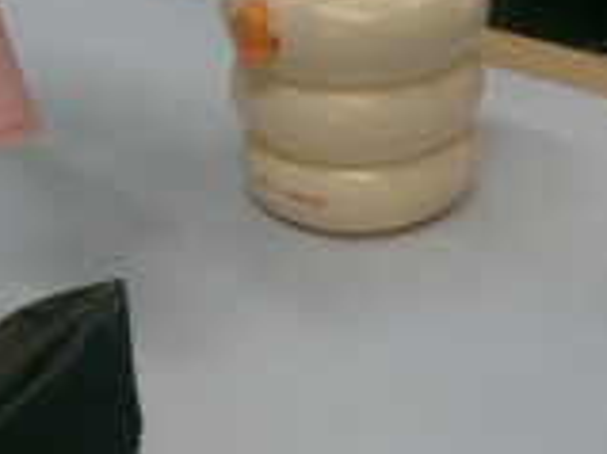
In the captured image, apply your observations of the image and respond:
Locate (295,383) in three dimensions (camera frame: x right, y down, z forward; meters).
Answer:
(-0.002, 0.051, 0.271)

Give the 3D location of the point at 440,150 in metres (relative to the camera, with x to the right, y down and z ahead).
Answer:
(0.055, -0.030, 0.326)

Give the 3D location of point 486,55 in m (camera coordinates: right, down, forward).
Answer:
(0.118, -0.110, 0.531)

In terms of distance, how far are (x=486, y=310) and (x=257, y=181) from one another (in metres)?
0.11

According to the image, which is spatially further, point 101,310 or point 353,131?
point 353,131

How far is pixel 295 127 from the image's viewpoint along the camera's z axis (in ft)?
1.02

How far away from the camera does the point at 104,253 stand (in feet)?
1.12

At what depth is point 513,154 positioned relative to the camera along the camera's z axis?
0.39m

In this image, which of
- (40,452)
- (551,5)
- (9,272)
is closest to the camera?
(40,452)

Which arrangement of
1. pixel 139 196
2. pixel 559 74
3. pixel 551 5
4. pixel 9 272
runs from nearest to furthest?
pixel 9 272 < pixel 139 196 < pixel 559 74 < pixel 551 5

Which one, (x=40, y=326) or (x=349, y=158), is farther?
(x=349, y=158)

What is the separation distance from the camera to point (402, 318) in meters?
0.29

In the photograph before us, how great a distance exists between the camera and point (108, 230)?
0.36 m

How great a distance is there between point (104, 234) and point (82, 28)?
0.24 m

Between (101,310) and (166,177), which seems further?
(166,177)

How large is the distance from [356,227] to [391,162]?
3.0 centimetres

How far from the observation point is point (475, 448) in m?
0.24

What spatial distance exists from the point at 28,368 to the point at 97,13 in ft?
1.75

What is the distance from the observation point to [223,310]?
0.30 metres

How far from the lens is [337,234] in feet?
1.12

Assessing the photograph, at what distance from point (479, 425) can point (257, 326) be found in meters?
0.09

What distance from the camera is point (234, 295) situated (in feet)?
1.03

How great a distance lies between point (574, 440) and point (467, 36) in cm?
15.1
